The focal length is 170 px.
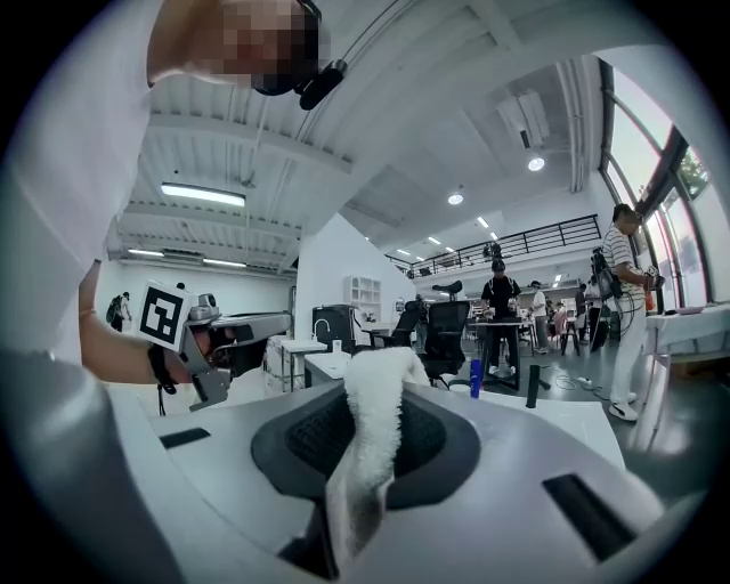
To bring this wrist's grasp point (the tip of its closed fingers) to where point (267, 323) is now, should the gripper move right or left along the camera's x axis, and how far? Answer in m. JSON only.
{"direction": "left", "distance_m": 0.130}

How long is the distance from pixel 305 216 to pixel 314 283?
1.32m

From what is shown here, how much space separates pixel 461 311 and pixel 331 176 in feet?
7.67

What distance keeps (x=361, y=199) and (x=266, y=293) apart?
5332mm

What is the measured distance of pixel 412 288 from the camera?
6.08 m

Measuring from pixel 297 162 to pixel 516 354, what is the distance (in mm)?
3576

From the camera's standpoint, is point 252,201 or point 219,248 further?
point 219,248

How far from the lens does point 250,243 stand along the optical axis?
392.2 centimetres

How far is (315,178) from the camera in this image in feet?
6.87

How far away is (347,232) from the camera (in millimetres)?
4618

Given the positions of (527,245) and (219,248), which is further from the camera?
(527,245)

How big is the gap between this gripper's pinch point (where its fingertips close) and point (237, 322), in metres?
0.18

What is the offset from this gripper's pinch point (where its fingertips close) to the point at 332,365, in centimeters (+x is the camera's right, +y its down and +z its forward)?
(-30.5, 56.1, 128.6)

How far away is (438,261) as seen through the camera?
7807 mm

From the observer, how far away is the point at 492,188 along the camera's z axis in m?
5.29

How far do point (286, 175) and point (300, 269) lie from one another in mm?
1632

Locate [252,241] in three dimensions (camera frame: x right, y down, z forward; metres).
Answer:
(-2.969, -1.333, 3.827)

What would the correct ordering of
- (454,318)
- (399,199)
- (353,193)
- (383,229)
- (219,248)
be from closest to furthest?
1. (454,318)
2. (353,193)
3. (219,248)
4. (399,199)
5. (383,229)

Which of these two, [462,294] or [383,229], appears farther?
[383,229]

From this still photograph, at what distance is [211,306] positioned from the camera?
7.91 inches

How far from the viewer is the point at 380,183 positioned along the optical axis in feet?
19.21

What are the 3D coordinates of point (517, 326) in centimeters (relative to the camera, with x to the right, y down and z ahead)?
(173.2, 39.0, 164.3)

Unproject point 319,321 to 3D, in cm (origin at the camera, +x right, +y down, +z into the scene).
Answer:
(-75.4, 42.4, 257.6)

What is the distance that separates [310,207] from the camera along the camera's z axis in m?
2.72

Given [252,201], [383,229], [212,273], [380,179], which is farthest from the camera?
[383,229]

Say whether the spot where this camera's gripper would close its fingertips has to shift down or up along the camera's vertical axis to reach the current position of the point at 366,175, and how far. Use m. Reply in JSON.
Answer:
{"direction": "up", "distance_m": 1.420}

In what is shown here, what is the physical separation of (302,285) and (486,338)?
3.06 meters
